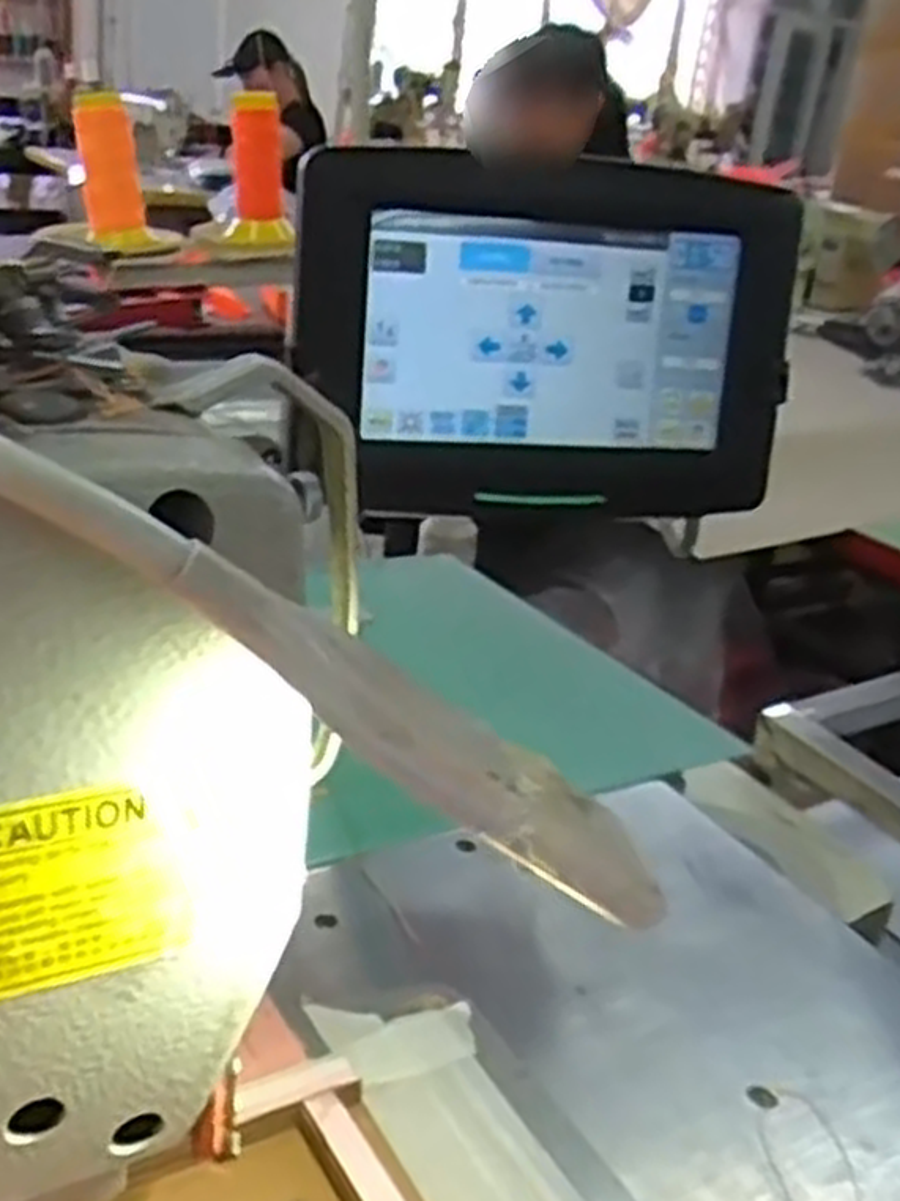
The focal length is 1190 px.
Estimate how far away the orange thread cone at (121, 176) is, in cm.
95.0
